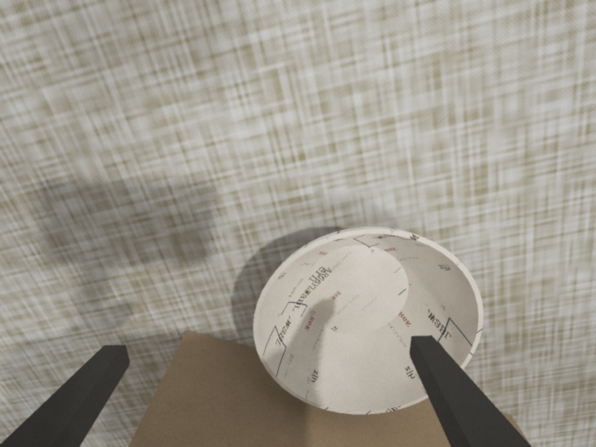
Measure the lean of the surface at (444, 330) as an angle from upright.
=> 32 degrees
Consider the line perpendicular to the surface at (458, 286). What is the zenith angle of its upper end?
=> 64 degrees
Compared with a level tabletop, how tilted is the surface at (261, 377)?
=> 90 degrees
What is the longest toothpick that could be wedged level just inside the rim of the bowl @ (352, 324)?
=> 9.3 centimetres
